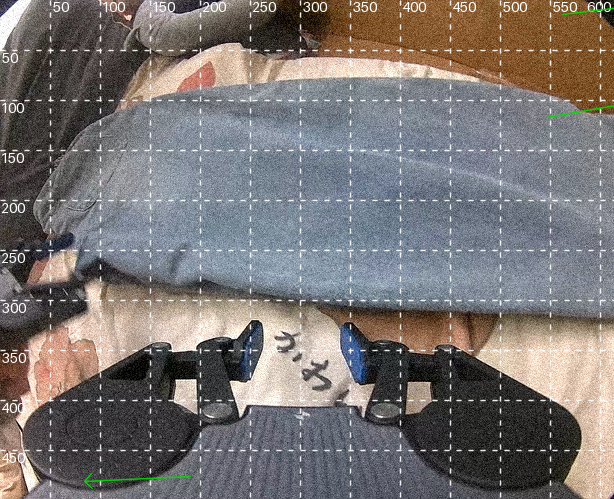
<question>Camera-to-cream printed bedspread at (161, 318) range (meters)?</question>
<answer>0.237 m.</answer>
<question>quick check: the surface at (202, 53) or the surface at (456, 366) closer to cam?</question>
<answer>The surface at (456, 366).</answer>
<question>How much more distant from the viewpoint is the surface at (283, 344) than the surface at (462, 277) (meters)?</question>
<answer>0.035 m.</answer>
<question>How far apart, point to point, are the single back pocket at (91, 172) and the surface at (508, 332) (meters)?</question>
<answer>0.579 m.</answer>
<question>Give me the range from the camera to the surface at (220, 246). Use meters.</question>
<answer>0.229 m.</answer>
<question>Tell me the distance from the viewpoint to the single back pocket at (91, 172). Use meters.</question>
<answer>0.372 m.</answer>
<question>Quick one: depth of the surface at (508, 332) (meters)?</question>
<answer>0.142 m.</answer>
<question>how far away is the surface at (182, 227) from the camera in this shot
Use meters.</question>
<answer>0.256 m.</answer>
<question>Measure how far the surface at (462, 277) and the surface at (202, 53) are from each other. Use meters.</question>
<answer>0.476 m.</answer>
